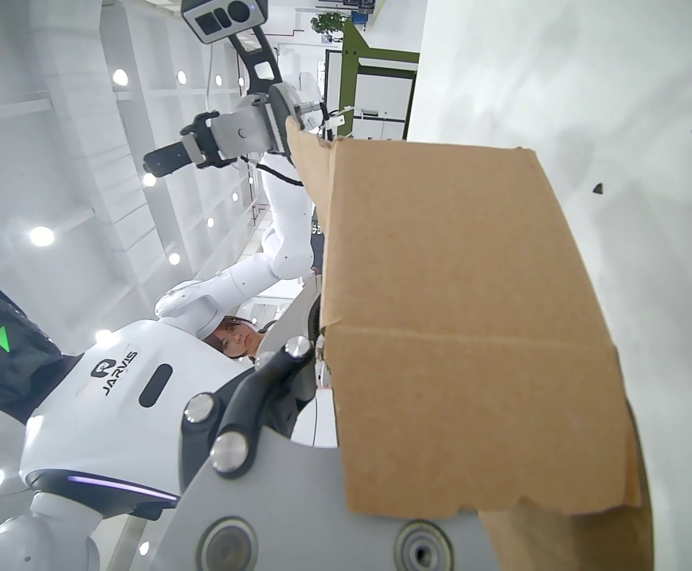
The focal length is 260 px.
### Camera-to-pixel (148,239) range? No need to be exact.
about 4.5 m

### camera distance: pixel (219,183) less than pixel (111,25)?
no

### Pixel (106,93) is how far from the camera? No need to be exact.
about 3.5 m

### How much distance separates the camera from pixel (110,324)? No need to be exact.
about 3.8 m

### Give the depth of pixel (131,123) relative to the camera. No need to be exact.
about 4.0 m

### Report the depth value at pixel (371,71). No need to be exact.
about 0.9 m

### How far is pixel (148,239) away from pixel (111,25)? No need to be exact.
about 3.3 m

